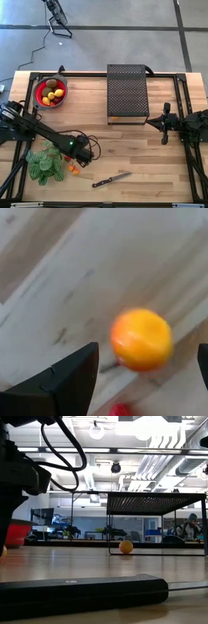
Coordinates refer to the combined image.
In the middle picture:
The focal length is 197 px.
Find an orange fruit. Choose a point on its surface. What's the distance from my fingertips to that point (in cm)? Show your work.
Where the fingertips would meet: at (147, 353), depth ≈ 11.0 cm
Orange fruit: at (141, 339), depth ≈ 9.3 cm
Forward = object depth - fingertip depth = 9.3 - 11.0 = -1.7 cm
Right of the fingertips ≈ -0.4 cm
Down from the fingertips ≈ -0.9 cm
Straight-line distance = √(forward² + right² + down²) = √((-1.7)² + (-0.4)² + (-0.9)²) = 2.0 cm
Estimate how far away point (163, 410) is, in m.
0.132
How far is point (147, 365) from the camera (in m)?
0.096
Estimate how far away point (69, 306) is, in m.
0.116
